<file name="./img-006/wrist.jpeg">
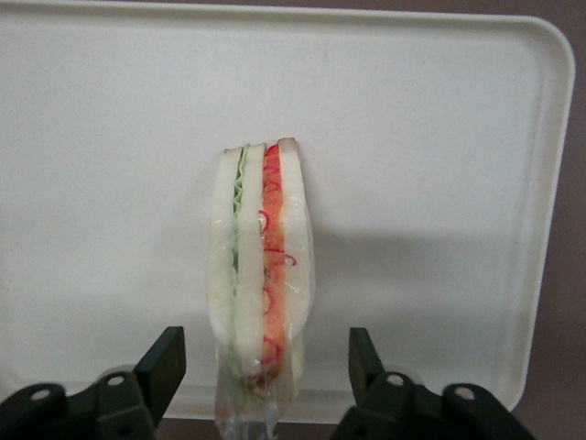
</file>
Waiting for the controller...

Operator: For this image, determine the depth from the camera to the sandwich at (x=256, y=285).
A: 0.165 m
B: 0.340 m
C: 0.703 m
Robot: A
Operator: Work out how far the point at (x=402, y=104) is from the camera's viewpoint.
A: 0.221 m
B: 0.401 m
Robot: A
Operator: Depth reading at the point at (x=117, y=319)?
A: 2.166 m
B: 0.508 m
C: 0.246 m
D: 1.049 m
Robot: C
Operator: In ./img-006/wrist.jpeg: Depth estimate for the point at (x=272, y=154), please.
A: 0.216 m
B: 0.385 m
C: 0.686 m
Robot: A
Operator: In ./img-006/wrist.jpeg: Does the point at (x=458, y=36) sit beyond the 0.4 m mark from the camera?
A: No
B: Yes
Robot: A
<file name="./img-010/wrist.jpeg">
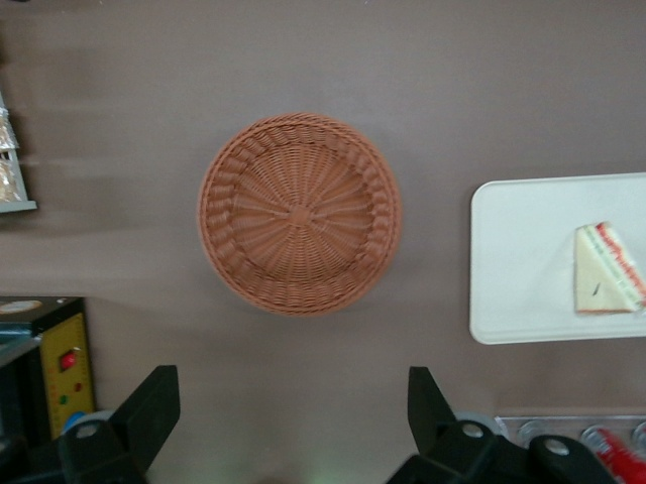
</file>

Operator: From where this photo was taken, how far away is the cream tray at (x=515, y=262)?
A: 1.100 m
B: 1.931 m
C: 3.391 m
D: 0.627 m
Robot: D
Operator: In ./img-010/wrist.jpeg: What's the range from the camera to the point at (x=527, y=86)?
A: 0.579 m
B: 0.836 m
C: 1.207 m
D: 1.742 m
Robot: A
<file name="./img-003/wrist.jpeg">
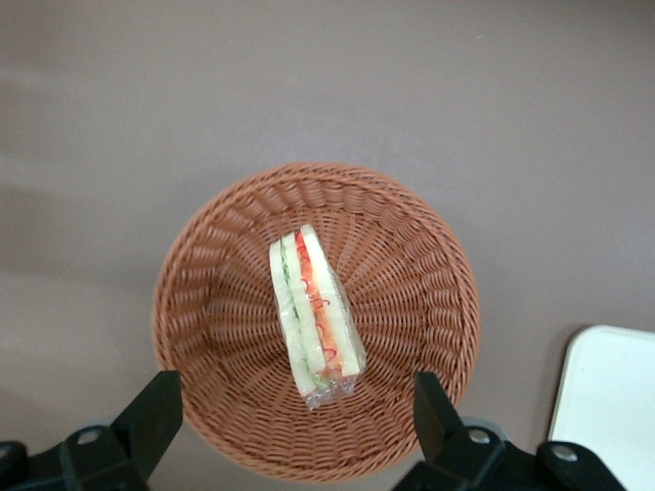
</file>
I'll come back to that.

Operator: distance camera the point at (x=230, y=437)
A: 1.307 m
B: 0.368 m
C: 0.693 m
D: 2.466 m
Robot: B
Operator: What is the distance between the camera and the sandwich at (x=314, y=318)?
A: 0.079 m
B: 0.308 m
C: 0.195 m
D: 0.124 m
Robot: B
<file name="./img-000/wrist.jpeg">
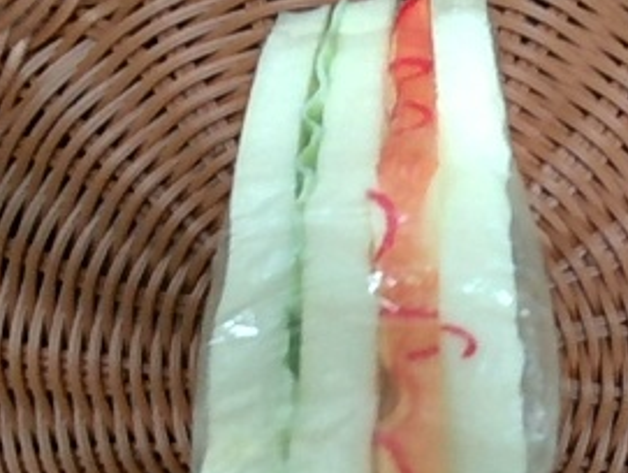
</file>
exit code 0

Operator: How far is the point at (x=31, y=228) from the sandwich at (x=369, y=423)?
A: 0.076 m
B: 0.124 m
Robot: B
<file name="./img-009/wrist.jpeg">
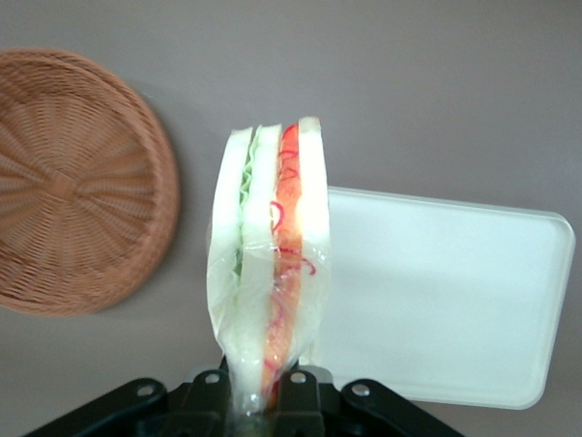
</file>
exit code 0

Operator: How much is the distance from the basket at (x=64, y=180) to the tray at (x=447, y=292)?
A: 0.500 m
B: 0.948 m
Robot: A
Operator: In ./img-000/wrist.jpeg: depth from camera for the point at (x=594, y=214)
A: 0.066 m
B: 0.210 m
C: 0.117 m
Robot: B
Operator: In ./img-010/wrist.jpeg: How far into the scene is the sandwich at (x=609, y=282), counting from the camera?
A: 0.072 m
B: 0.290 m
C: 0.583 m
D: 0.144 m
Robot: C
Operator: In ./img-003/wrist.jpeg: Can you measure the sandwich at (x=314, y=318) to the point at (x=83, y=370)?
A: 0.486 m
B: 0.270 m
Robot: B
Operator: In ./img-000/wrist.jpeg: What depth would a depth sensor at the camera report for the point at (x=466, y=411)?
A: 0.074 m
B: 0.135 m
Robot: B
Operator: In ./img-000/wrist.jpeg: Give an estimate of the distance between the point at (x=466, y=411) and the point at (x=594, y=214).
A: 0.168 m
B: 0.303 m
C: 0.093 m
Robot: C
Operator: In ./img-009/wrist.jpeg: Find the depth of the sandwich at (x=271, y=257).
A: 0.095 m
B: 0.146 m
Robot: B
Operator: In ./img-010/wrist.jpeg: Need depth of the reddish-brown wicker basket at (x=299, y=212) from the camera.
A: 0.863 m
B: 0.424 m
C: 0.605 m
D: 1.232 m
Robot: C
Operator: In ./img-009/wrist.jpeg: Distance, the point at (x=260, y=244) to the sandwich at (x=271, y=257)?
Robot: 0.008 m
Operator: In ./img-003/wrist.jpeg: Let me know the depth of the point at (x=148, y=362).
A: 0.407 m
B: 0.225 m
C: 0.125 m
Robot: A
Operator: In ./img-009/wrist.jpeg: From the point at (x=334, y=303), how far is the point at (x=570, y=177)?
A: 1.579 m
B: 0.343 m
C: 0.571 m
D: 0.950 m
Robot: B
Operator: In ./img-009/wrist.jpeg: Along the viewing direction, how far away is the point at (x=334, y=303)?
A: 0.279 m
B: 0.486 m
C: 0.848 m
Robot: B
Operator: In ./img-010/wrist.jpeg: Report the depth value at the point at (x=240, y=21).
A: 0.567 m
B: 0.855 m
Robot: A
